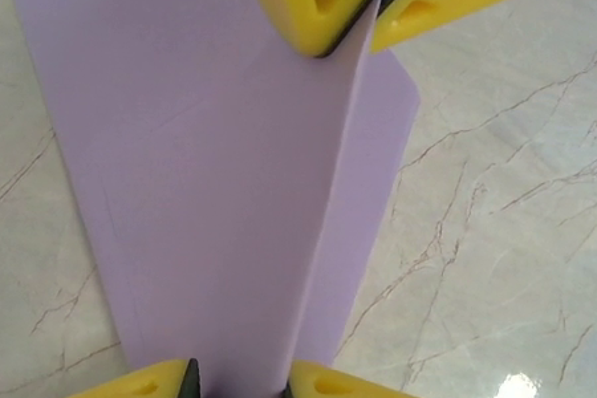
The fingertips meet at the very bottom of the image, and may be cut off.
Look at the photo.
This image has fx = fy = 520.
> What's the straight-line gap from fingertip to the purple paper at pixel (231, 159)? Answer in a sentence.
The Euclidean distance from the gripper fingertips to the purple paper is 4.8 centimeters.
